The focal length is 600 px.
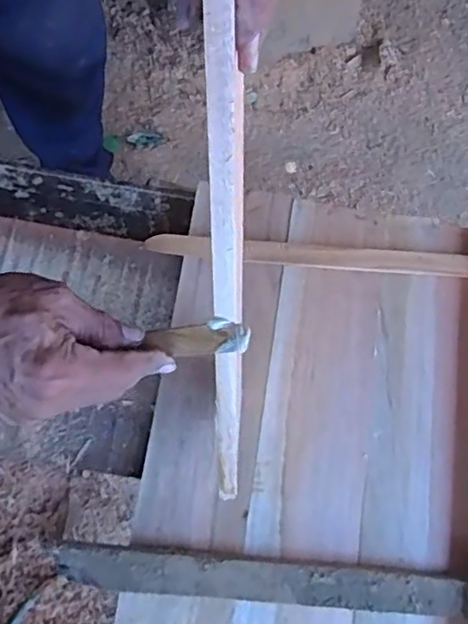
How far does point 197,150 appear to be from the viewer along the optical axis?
121.9cm

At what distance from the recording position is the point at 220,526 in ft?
1.98

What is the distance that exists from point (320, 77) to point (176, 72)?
1.021 feet

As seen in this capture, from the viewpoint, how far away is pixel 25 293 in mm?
341

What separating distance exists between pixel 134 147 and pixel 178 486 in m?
0.80

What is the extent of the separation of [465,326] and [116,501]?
0.73 meters

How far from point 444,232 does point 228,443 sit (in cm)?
34.6

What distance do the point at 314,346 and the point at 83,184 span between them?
0.33 meters

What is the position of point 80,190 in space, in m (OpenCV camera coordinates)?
(-0.179, -0.143, 0.692)

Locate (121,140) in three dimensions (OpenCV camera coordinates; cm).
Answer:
(-23.2, -35.6, 120.3)

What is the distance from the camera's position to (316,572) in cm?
59.0

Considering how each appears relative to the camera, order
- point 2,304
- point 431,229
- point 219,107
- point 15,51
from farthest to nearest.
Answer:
point 15,51 > point 431,229 > point 2,304 > point 219,107

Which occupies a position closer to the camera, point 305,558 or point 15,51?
point 305,558

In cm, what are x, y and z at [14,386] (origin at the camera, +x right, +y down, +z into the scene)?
(-11.8, 3.8, 33.3)

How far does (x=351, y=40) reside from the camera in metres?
1.25

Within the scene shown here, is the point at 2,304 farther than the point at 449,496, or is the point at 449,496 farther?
the point at 449,496

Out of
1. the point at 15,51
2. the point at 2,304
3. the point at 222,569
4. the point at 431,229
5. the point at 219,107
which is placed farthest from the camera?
the point at 15,51

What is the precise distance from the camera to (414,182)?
1214mm

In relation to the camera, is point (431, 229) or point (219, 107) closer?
point (219, 107)

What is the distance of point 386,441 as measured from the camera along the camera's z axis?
2.029 ft

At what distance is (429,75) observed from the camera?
4.148 ft

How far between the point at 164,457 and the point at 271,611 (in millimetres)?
174

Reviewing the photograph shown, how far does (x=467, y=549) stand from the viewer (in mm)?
596
